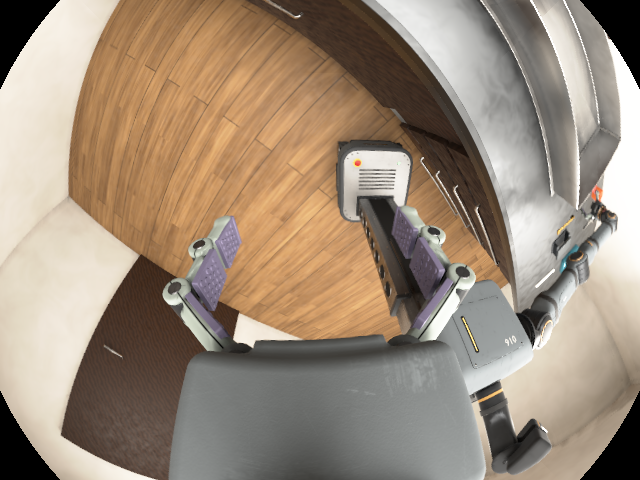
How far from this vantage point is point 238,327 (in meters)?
2.142

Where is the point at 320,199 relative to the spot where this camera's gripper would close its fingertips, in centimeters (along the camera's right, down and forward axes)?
(0.6, -26.7, 130.5)

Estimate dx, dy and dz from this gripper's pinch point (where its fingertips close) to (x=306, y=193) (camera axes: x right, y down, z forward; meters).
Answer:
(-0.088, -0.302, 1.273)

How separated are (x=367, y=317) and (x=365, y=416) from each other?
259.5 cm

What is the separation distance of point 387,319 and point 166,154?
284.2 cm

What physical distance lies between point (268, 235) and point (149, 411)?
1.823m

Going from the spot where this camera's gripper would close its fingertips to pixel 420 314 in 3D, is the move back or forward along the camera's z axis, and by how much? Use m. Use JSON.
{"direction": "back", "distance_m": 0.070}

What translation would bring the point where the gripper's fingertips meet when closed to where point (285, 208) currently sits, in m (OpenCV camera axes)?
(-0.240, -0.211, 1.338)

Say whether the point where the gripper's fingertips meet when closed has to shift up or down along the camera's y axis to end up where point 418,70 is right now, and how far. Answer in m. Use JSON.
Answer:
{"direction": "up", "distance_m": 0.313}

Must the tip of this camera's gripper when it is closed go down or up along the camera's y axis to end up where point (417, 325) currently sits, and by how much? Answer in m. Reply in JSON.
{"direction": "down", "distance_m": 0.043}

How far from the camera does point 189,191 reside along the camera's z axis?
1.341 m

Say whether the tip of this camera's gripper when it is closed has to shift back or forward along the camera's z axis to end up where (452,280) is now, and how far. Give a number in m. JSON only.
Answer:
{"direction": "back", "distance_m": 0.059}

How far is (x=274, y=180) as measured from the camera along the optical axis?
134.4cm

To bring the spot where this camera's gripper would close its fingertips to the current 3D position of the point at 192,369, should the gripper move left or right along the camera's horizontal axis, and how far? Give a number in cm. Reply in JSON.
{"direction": "left", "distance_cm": 3.0}

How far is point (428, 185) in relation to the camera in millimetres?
1387

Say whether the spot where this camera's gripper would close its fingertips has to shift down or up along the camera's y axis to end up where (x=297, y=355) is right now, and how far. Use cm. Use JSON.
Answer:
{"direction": "down", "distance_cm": 4.1}

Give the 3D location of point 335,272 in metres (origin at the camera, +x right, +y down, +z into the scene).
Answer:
(0.139, 0.291, 1.890)

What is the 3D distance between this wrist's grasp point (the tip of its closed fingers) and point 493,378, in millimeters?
448

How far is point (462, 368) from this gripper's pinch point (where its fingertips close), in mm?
368

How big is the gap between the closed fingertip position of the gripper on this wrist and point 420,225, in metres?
0.066
